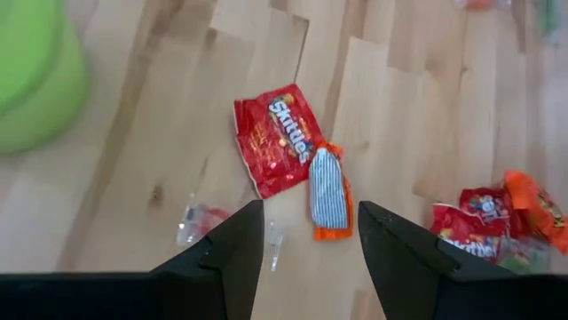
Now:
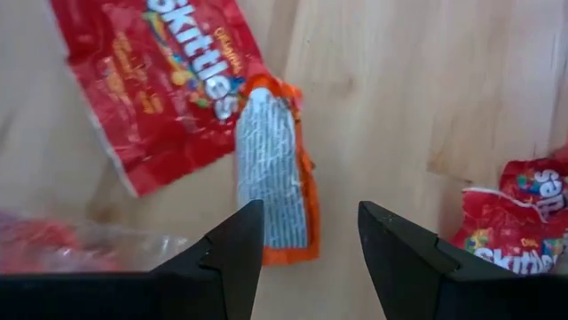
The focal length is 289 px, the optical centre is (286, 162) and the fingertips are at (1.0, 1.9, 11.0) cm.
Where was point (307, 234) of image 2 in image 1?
[347, 221]
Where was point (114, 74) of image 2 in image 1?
[254, 141]
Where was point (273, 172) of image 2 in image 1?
[330, 188]
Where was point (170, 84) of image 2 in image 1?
[279, 146]
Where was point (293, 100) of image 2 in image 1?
[338, 153]
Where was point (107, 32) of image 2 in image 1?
[252, 122]
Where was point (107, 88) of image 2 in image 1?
[251, 147]
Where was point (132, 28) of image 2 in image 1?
[263, 120]
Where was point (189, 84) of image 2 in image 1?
[287, 145]
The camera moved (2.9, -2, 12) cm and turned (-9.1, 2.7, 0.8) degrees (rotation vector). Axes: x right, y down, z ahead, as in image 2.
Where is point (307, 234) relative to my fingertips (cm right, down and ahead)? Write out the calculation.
Match in image 1: (347, 221)
Lens distortion: small
With the camera's turn undone = (347, 221) rotated by (9.1, -2.7, -0.8) degrees = (332, 173)
Disparity in y = 173 - 234 = -61 px
Pixels from centre = 173 - 162 = 11 px
Depth = (focal length · move down - pixels from centre · move ahead) / disparity = (289 · (-2) - 11 · 12) / (-61) = (-578 - 132) / (-61) = -710 / (-61) = 11.6 cm
Right of the camera = (x - centre x) · depth / focal length = (307 - 286) · 11.6 / 289 = 0.8 cm
Down from the camera = (y - centre y) · depth / focal length = (234 - 162) · 11.6 / 289 = 2.9 cm
Offset = (right, down, depth) - fingertips = (0.8, 2.9, 11.6) - (1.0, 1.9, 11.0) = (-0.2, 1.0, 0.6) cm
Between the fingers? maybe
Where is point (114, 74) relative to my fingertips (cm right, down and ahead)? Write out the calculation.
Match in image 1: (254, 141)
Lens distortion: small
With the camera's turn undone = (254, 141) rotated by (9.1, -2.7, -0.8) degrees = (239, 94)
Disparity in x = 239 - 114 = 125 px
Pixels from centre = 239 - 286 = -47 px
Depth = (focal length · move right - pixels from centre · move ahead) / disparity = (289 · 2.9 - (-47) · 12) / 125 = (838.1 - (-564)) / 125 = 1402.1 / 125 = 11.2 cm
Right of the camera = (x - centre x) · depth / focal length = (114 - 286) · 11.2 / 289 = -6.7 cm
Down from the camera = (y - centre y) · depth / focal length = (74 - 162) · 11.2 / 289 = -3.4 cm
Offset = (right, down, depth) - fingertips = (-6.7, -3.4, 11.2) - (1.0, 1.9, 11.0) = (-7.7, -5.3, 0.2) cm
Between the fingers? no
